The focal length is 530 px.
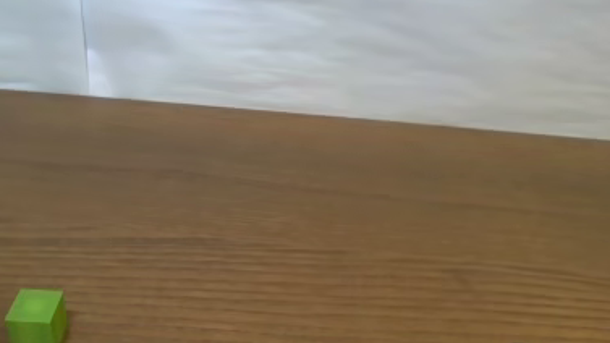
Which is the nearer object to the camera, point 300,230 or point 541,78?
point 300,230

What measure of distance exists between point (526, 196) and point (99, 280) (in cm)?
40.2

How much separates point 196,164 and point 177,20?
180mm

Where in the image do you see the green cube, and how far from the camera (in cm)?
(34, 319), 28.1 cm

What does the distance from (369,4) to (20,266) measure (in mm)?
431

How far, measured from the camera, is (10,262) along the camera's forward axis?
354mm

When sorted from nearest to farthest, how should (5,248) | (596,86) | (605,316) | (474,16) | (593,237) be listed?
(5,248)
(605,316)
(593,237)
(474,16)
(596,86)

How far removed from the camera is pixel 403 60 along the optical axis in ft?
2.028

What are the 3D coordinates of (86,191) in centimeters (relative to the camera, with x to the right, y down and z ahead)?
(-19.2, 1.7, 44.5)

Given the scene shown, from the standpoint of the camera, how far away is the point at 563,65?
24.78 inches

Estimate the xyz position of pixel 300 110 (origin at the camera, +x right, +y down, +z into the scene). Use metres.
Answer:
(-0.008, -0.072, 0.645)

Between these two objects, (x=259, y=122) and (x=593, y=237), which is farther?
(x=259, y=122)

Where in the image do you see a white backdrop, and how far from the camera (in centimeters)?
(397, 10), 59.0 centimeters

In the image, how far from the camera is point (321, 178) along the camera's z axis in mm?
518

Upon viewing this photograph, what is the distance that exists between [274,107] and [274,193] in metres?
0.185

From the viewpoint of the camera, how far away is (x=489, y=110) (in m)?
0.653

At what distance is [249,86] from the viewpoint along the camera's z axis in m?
0.628

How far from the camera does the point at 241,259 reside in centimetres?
39.6

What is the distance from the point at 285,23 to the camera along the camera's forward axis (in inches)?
23.34
